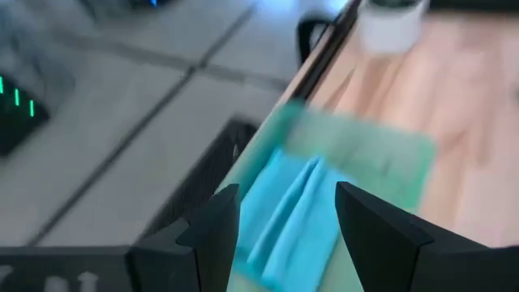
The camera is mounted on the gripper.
- Is the gripper going to be short of the blue cloth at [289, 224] even after moving 300 mm in the direction it points? True or false?
- False
- The blue cloth is on the left or the right of the end effector? Tell me briefly.
- From what I can see, right.
- camera image wise should i go up or down to be aiming at the blue cloth
Answer in a sentence.
- It's down.
